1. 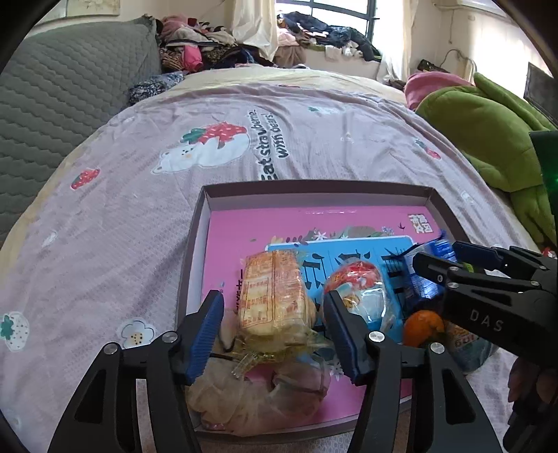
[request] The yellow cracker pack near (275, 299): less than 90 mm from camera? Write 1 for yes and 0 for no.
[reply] 0
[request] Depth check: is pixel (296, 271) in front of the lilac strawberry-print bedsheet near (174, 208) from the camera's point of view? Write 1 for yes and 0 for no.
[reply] 1
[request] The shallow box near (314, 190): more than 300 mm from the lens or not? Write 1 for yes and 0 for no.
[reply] 0
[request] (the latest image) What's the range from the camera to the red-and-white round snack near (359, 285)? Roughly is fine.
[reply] 125 mm
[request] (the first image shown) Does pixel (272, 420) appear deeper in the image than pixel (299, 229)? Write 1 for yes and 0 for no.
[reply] 0
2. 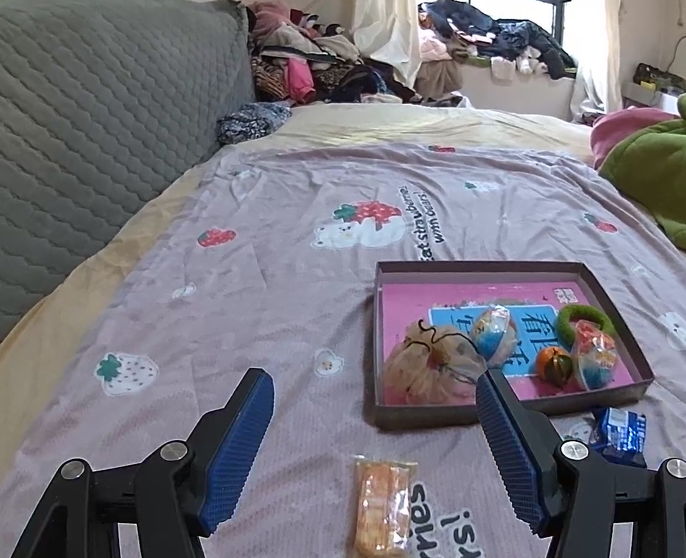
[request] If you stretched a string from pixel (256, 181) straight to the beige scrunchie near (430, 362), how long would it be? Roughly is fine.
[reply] 597 mm
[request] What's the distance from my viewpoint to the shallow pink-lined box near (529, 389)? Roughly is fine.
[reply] 337 mm
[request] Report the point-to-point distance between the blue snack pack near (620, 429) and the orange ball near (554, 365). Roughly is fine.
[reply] 97 mm
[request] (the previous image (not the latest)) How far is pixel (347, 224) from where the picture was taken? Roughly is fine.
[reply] 221 mm
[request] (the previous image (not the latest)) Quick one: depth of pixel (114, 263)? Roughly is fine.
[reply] 176 mm
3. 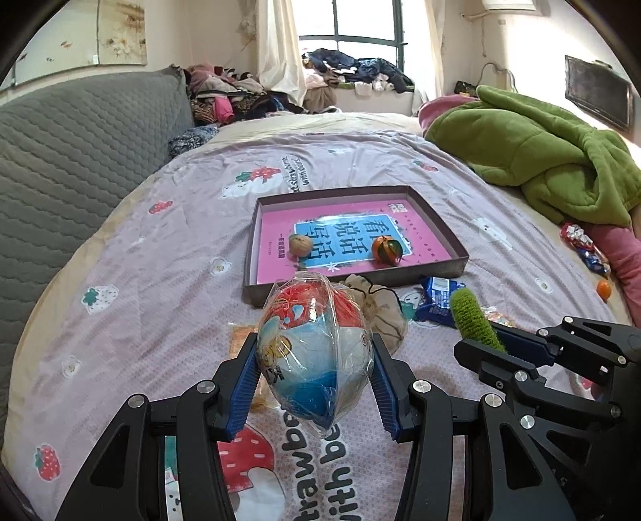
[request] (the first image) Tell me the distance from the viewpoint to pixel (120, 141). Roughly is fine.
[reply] 344 mm
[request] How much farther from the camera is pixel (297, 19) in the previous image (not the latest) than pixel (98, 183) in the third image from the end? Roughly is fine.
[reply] 1503 mm
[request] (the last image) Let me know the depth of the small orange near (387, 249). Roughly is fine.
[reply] 312 mm
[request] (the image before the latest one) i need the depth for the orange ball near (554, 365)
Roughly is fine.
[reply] 323 mm
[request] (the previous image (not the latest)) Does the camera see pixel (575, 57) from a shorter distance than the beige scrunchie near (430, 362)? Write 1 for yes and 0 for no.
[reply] 0
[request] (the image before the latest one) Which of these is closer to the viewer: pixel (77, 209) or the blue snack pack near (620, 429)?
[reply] the blue snack pack near (620, 429)
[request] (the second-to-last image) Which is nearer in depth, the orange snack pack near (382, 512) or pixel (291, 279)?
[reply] the orange snack pack near (382, 512)
